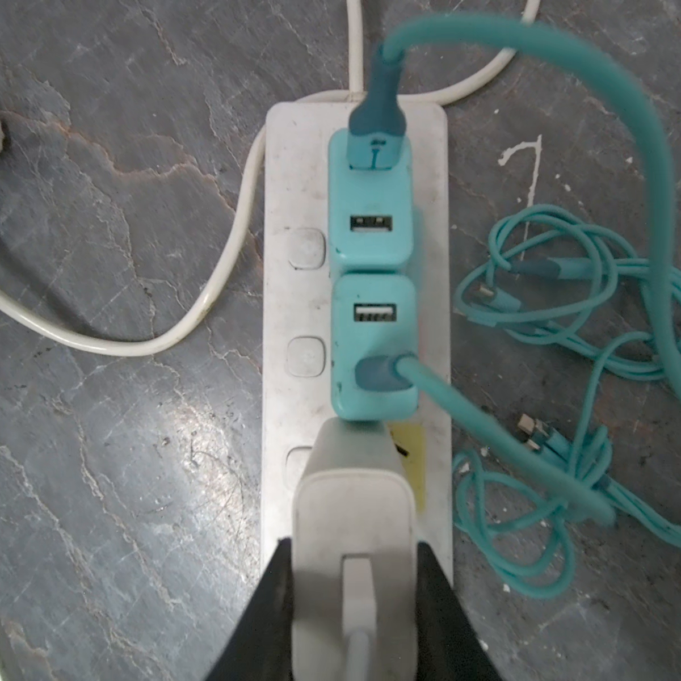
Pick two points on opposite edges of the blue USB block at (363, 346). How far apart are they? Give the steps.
Real span: about 2.5 cm
Opposite edges: (331, 346), (417, 346)
Span in the image = 417 - 331 = 86 px
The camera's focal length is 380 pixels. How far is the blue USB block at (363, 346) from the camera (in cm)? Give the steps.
Distance = focal length * real span / span in the image = 380 * 2.5 / 86 = 11.0 cm
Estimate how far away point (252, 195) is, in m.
0.176
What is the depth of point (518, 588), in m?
0.172
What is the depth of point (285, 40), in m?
0.195
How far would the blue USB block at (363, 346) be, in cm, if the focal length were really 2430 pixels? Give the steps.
Distance = focal length * real span / span in the image = 2430 * 2.5 / 86 = 70.6 cm
